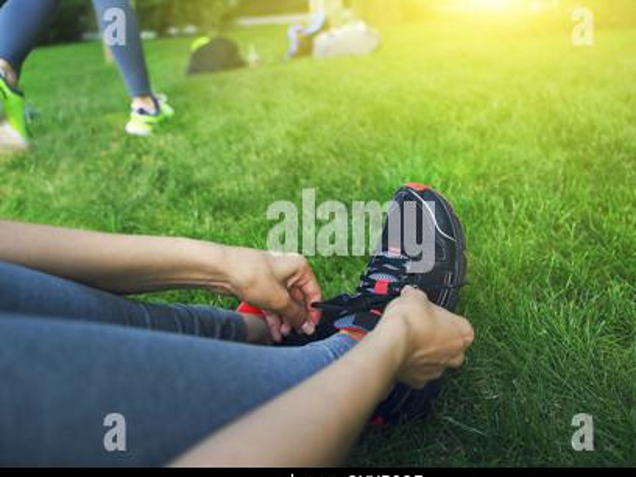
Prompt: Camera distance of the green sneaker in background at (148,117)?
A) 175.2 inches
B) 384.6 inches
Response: A)

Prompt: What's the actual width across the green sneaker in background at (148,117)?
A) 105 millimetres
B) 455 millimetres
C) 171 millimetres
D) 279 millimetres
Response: A)

